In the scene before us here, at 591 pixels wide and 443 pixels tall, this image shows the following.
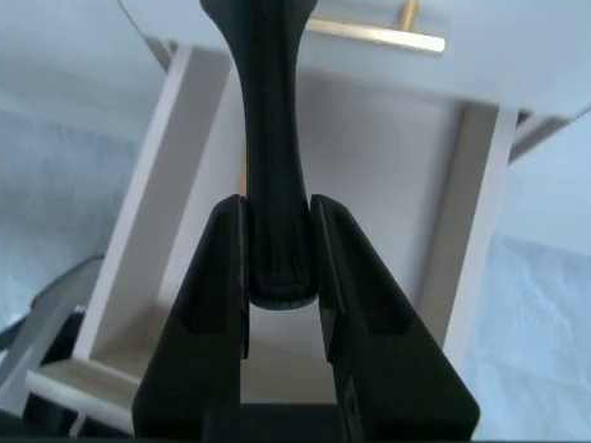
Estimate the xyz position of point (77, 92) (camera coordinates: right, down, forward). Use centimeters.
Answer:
(-33.3, -19.7, 60.0)

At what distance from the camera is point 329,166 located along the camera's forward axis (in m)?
0.578

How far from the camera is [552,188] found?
611 mm

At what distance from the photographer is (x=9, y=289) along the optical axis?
1.029 meters

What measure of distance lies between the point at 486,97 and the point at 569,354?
0.765 m

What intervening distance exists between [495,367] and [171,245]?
76.5cm

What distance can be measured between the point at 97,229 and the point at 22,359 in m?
0.536

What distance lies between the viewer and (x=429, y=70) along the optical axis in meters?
0.371

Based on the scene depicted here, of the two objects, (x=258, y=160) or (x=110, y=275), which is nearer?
(x=258, y=160)

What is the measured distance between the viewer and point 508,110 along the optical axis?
16.93 inches

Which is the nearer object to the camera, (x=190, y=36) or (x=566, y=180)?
(x=190, y=36)

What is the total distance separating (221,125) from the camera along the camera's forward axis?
57.0 cm

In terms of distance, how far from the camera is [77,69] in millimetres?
503

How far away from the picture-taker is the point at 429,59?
35.4cm

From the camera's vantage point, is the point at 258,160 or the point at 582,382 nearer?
the point at 258,160

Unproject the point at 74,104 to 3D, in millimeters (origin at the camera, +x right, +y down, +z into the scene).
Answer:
(-375, -200, 669)

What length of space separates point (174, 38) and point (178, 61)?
0.215ft

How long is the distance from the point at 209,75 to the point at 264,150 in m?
0.393

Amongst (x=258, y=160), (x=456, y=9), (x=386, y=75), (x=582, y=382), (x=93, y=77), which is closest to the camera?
(x=258, y=160)

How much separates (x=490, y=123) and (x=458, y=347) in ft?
0.744

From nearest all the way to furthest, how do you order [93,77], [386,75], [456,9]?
[456,9] < [386,75] < [93,77]

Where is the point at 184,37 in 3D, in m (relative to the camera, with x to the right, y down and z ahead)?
(-0.104, -0.172, 0.379)

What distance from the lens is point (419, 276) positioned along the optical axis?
56.1 cm
